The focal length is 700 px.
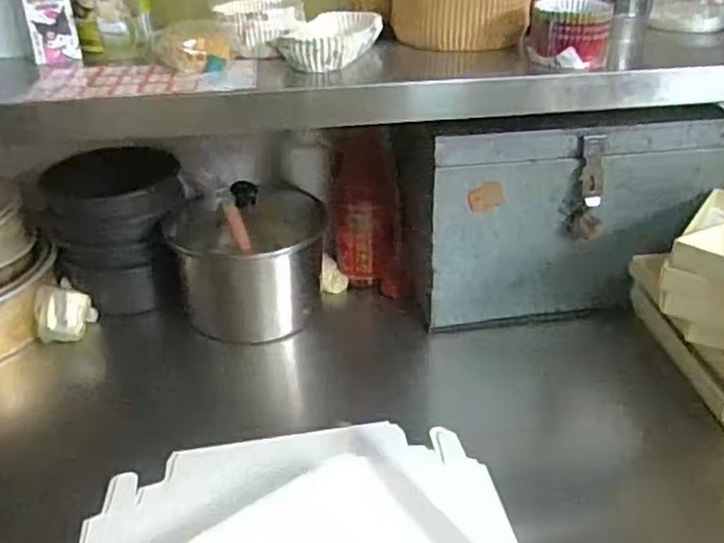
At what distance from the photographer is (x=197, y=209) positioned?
0.915m

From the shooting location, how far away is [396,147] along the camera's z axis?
875 millimetres

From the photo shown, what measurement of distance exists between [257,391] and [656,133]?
565mm

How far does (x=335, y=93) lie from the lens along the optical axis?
0.860 metres

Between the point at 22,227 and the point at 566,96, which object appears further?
the point at 22,227

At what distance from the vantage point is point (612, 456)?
0.893 meters

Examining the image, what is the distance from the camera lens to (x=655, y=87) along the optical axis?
68.2 centimetres

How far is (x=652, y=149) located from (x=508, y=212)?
0.564 ft

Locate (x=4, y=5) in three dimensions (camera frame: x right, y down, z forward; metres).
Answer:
(-0.361, -0.269, 0.713)

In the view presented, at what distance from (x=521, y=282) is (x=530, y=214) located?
90 mm

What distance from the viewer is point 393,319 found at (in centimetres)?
97.3

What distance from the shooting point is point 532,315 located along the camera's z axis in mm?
873

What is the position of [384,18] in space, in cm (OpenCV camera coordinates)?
(2.5, -28.0, 77.3)

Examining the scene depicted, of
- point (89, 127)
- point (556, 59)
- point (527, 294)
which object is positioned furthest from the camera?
point (89, 127)

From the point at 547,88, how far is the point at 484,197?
136 mm

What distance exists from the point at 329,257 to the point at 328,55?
0.319 meters

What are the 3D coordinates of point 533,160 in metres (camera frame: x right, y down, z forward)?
(0.183, -0.120, 0.747)

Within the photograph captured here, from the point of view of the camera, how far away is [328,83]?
67.1 centimetres

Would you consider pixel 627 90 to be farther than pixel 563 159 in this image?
No

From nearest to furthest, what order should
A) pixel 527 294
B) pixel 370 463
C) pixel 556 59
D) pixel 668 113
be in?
pixel 370 463 → pixel 556 59 → pixel 668 113 → pixel 527 294

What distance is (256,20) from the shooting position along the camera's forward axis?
0.705m

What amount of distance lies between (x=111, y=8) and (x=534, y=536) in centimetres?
83.9
